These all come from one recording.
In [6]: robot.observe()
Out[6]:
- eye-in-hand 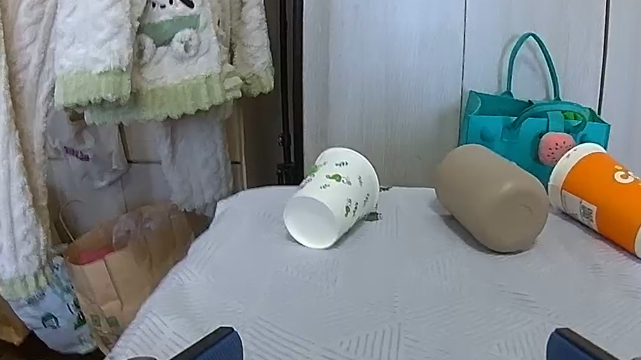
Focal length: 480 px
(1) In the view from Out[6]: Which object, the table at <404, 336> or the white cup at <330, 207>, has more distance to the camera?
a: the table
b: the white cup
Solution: b
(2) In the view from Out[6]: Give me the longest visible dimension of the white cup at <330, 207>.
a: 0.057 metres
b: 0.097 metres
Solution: b
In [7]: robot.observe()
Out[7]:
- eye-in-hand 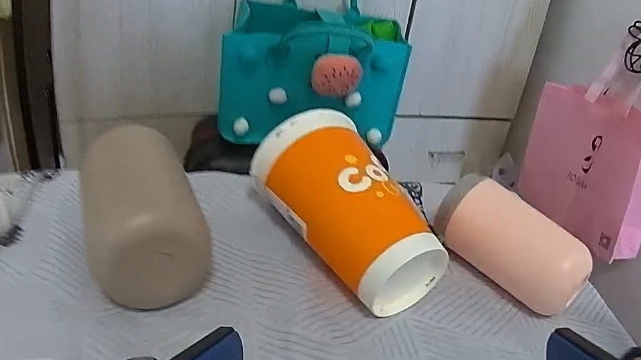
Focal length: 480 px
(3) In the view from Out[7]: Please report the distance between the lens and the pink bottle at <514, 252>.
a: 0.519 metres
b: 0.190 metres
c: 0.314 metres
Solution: c
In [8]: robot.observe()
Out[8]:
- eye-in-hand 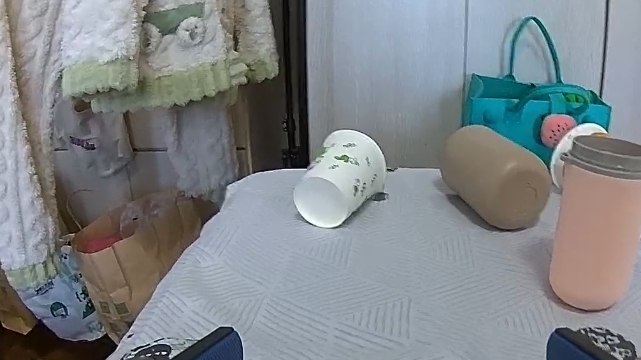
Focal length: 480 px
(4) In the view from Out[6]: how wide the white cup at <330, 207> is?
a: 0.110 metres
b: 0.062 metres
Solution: b
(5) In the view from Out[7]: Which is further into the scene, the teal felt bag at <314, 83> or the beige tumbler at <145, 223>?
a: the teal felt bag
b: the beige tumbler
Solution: a
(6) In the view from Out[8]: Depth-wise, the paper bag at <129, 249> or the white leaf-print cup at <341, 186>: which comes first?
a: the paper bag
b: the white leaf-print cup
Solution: b
